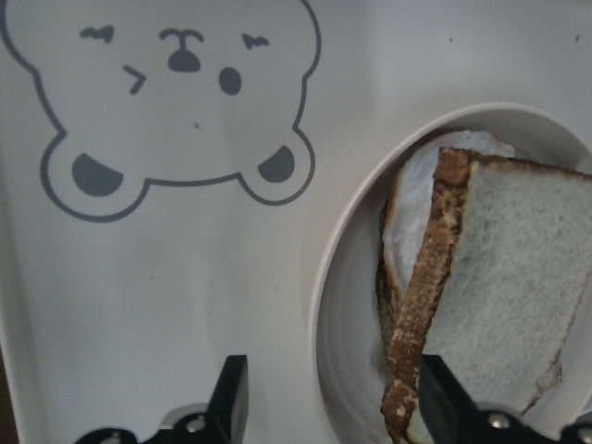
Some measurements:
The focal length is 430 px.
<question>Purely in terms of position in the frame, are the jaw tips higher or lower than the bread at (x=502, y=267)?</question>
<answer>lower</answer>
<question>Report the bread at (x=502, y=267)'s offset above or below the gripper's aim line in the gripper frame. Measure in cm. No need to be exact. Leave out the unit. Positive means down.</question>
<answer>-4</answer>
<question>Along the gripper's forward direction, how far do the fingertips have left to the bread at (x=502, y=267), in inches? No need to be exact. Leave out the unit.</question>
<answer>1</answer>
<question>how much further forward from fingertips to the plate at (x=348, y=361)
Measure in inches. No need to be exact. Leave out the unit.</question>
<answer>2</answer>
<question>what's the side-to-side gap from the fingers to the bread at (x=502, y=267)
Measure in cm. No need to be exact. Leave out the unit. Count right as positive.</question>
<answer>8</answer>
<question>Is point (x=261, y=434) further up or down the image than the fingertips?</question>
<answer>down</answer>
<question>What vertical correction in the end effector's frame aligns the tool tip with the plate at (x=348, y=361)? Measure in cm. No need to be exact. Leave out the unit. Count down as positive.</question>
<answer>2</answer>
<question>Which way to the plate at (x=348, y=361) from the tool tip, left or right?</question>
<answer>right</answer>
